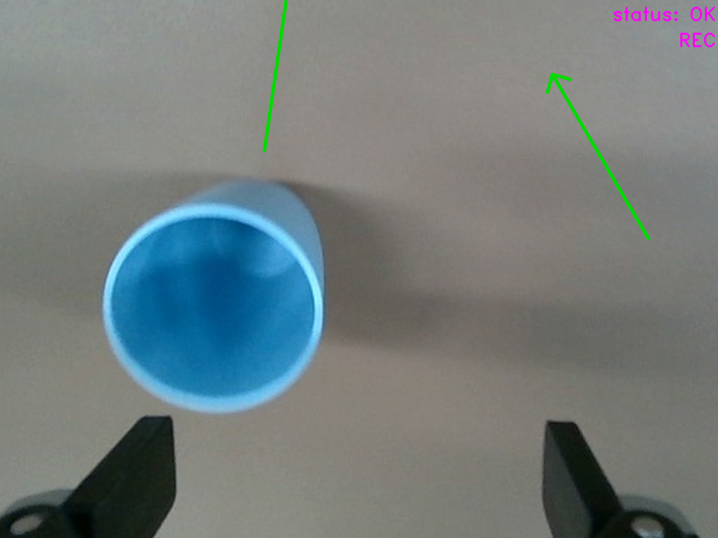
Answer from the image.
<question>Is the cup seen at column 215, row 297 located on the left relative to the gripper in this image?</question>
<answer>yes</answer>
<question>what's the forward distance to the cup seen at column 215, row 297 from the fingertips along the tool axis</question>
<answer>13.9 cm</answer>
